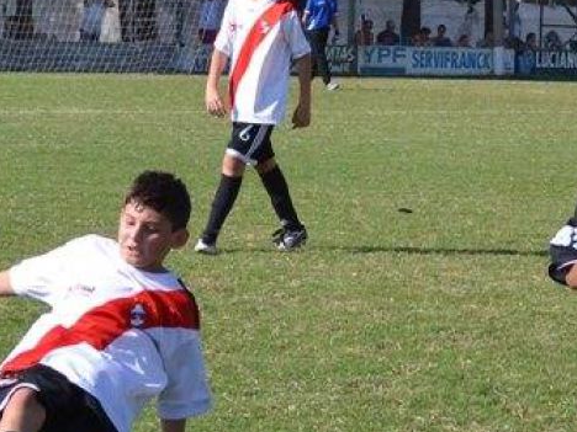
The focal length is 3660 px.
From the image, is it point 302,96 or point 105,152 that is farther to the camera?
point 105,152

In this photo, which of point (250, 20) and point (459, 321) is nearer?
point (459, 321)

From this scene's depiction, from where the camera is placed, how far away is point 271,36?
71.7ft

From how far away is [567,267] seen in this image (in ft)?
30.9

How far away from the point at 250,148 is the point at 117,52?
45890 millimetres

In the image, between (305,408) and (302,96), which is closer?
(305,408)

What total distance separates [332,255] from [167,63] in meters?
46.6

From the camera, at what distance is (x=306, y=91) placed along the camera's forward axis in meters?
22.0

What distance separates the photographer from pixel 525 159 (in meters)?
34.7

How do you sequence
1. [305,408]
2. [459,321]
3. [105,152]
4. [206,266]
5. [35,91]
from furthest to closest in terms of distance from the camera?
[35,91] → [105,152] → [206,266] → [459,321] → [305,408]

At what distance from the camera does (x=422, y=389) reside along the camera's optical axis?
14354 millimetres

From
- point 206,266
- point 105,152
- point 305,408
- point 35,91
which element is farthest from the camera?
point 35,91

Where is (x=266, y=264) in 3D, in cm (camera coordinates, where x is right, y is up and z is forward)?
(-12, -27, 2086)

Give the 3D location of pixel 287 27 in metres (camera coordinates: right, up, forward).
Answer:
(0.00, 1.13, 21.93)

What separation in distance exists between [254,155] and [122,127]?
1825cm

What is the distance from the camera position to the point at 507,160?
3430cm

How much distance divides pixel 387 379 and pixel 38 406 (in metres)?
5.13

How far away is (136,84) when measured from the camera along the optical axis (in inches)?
2329

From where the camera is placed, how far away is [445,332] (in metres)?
16.8

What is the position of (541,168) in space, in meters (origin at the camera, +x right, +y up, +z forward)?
(2.29, 0.43, 32.98)

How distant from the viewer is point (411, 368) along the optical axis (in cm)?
1515

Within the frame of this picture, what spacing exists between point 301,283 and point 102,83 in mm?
39715

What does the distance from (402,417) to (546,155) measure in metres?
22.3
